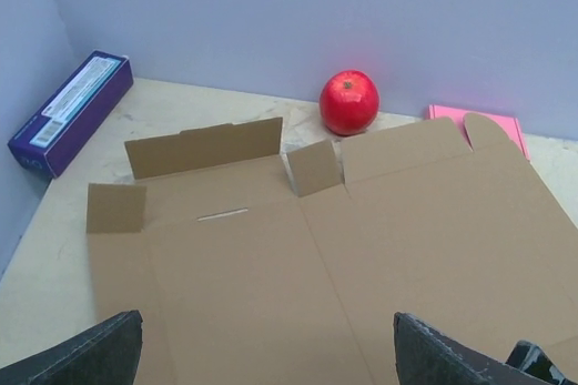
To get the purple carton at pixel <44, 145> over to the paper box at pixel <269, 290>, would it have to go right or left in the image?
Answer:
Right.
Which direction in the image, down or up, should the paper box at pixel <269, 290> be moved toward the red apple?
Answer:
Up.
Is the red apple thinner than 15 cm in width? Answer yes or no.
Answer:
Yes.
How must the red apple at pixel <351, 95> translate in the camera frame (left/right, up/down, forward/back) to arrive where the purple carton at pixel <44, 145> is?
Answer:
Left: 35 cm, down: 8 cm, back: 6 cm.
